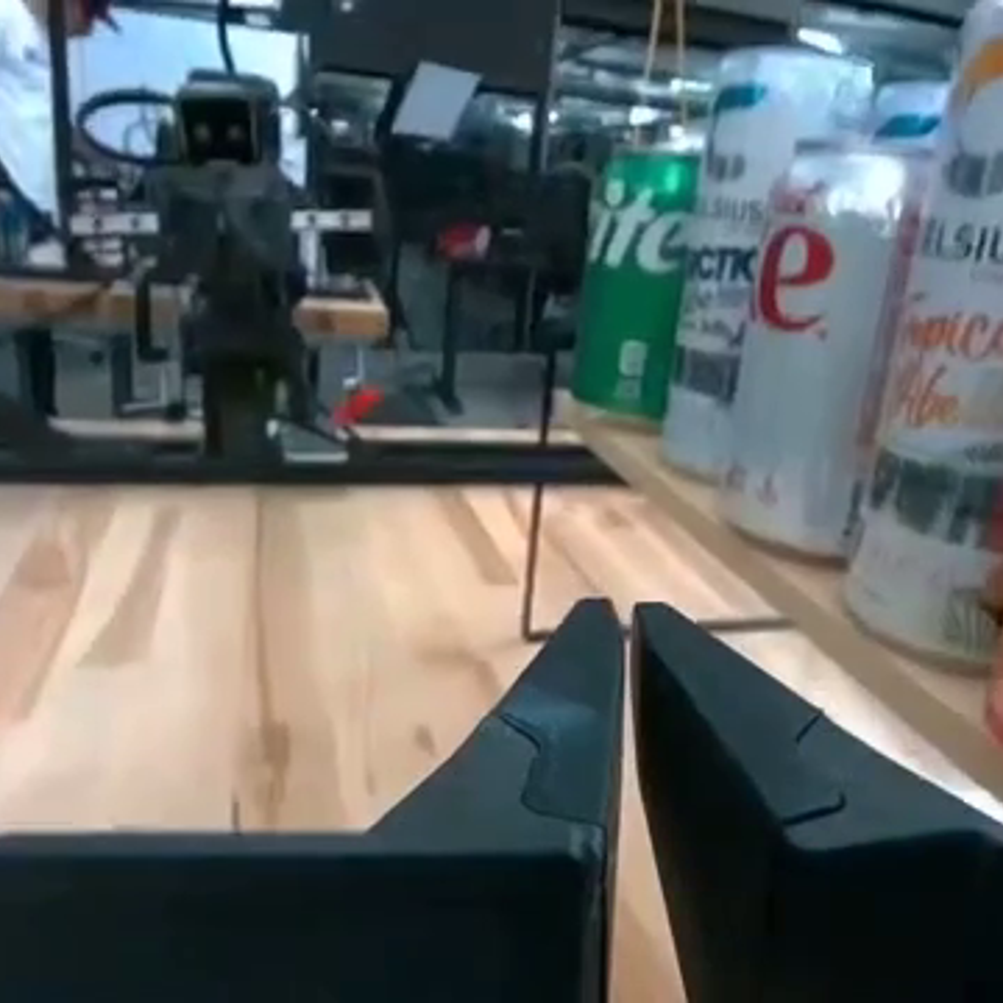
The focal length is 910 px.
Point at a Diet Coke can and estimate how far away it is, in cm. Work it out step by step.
Location: (831, 263)
Edge pixels: (779, 540), (853, 143)
Size in the image = √((853 − 779)² + (540 − 143)²) = 404 px
Physical size ≈ 11.4 cm
Distance = focal length × physical size ÷ size in the image = 910 × 11.4 ÷ 404 = 25.7 cm
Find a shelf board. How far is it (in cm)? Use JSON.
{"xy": [937, 697], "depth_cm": 20.8}
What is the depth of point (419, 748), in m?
0.411
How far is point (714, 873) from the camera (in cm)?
7.2
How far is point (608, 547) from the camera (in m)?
0.664
